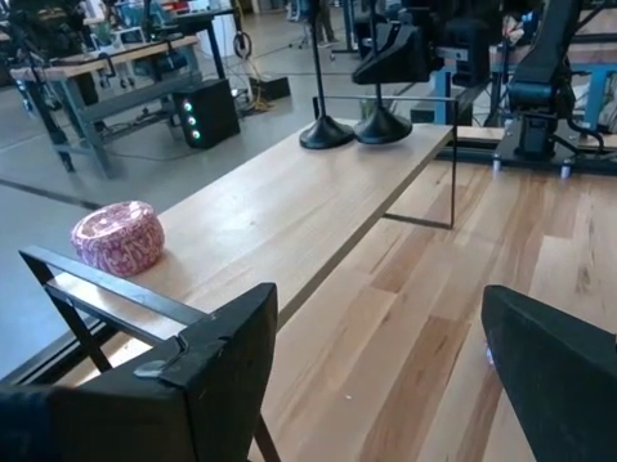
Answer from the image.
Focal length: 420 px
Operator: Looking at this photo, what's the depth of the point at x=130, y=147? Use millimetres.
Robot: That's 3765 millimetres.
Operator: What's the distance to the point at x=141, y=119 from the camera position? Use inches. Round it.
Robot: Somewhere near 149 inches.
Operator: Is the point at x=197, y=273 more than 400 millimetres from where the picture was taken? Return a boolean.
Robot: false
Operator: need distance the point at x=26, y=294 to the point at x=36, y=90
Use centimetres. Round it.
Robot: I'd say 204 centimetres.
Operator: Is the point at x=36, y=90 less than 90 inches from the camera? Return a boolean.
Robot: false
